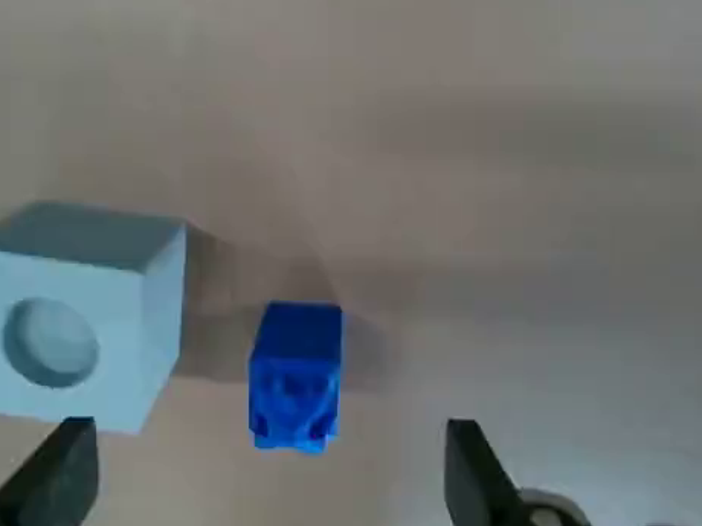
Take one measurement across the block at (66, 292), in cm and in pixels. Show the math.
Real size ≈ 11.8 cm
Edges: (49, 420), (79, 205)
Apparent size = sqrt((79 - 49)^2 + (420 - 205)^2) = 217 px
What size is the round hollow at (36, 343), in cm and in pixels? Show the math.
Real size ≈ 4.8 cm
Edges: (3, 343), (98, 343)
Apparent size = 98 - 3 = 95 px
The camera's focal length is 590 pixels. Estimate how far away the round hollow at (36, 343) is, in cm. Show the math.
Distance = focal length * real size / apparent size = 590 * 4.8 / 95 = 29.8 cm
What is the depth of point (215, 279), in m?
0.349
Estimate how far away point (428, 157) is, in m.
0.319
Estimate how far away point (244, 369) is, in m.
0.366
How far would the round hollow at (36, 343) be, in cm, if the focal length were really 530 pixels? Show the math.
Distance = focal length * real size / apparent size = 530 * 4.8 / 95 = 26.8 cm
